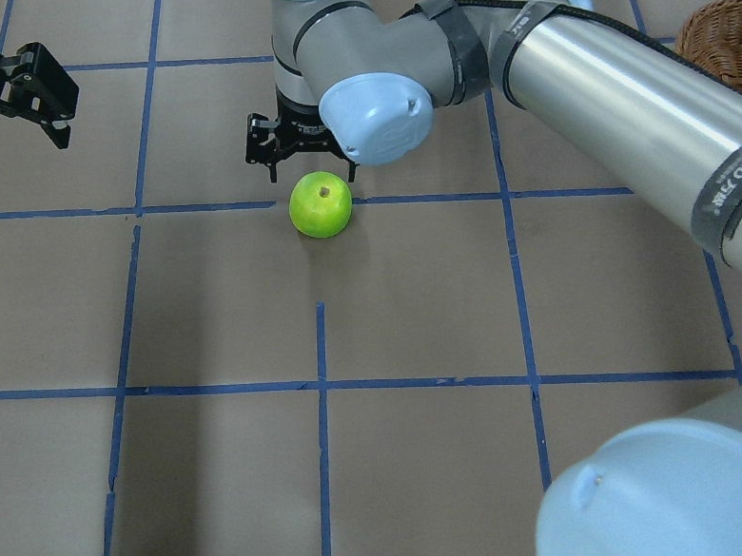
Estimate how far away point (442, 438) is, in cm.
75.2
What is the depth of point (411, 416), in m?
0.768
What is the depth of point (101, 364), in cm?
81.1
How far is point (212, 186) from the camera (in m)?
0.902
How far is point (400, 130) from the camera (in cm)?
49.1
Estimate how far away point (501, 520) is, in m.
0.716
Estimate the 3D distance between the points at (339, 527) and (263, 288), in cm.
28.6
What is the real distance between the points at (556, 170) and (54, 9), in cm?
79.3
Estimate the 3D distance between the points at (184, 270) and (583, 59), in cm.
57.4
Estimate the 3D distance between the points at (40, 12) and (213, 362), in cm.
63.0
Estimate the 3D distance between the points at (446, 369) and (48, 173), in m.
0.595
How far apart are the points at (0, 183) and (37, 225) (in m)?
0.091
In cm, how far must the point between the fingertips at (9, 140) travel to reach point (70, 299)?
34.7
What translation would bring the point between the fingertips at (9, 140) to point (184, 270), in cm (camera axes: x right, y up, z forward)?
8.8, -13.4, 30.9
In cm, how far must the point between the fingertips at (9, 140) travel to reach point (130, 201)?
35.6
